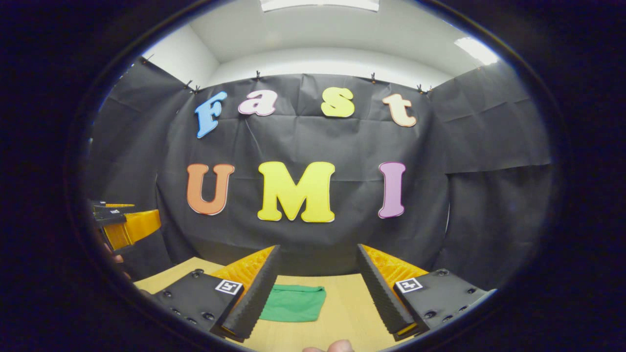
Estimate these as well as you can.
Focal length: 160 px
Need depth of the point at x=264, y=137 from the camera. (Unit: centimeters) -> Maybe 71.2cm.
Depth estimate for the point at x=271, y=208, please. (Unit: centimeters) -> The camera is 66.4cm from the point at x=271, y=208.
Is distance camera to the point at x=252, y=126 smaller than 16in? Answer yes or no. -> No.
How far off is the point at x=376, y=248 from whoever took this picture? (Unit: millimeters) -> Estimated at 660mm.
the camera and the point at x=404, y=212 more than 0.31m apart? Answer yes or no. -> Yes.
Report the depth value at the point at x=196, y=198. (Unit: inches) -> It's 25.1in away.
